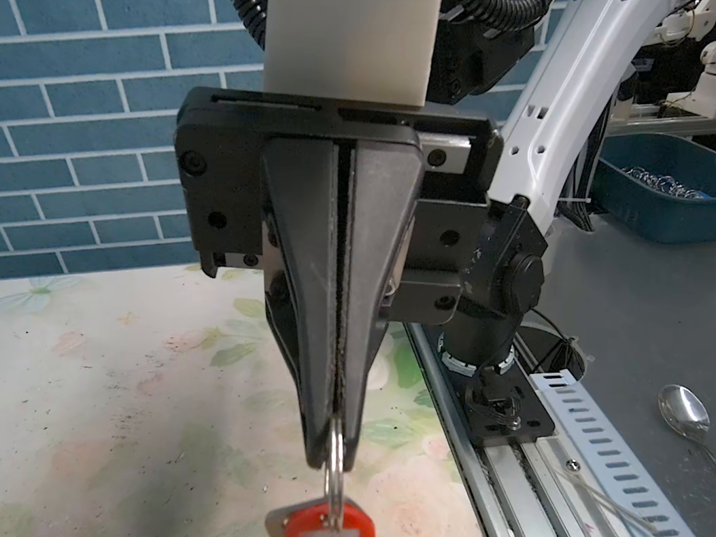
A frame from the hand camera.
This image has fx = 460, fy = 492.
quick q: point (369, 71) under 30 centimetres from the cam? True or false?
true

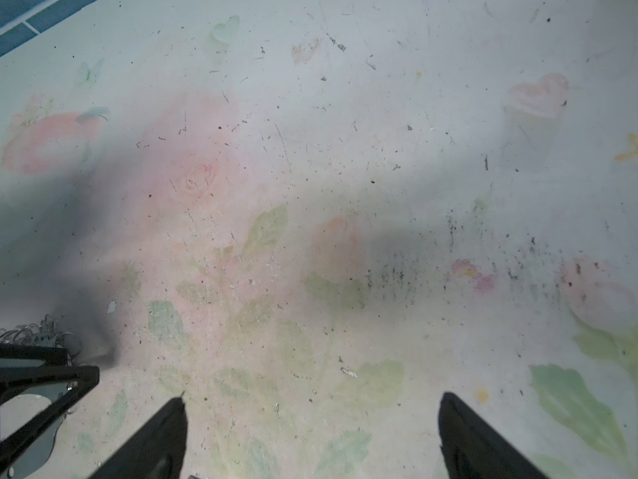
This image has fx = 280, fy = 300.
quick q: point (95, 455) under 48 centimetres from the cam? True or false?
true

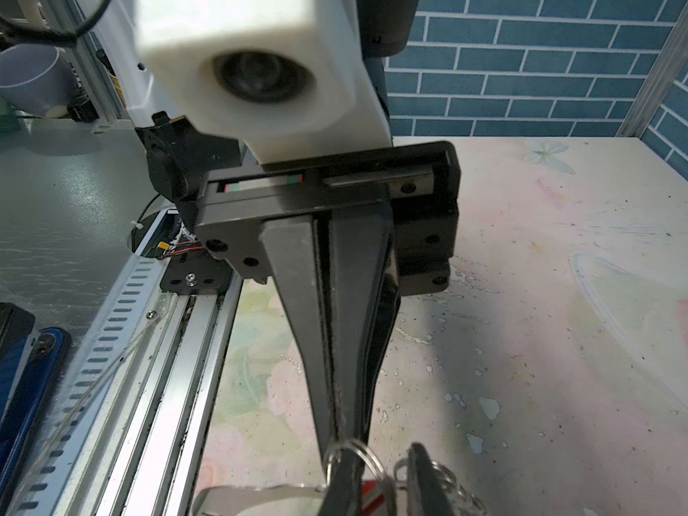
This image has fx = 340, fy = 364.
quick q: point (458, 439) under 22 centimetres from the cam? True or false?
false

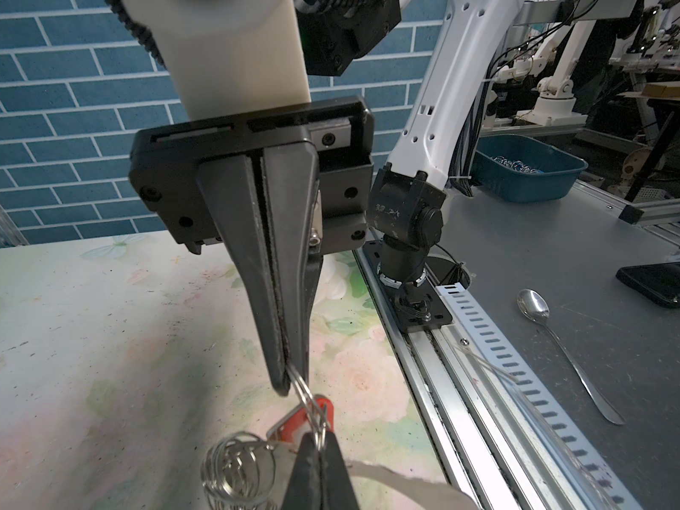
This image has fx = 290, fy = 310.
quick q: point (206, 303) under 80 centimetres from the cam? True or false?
true

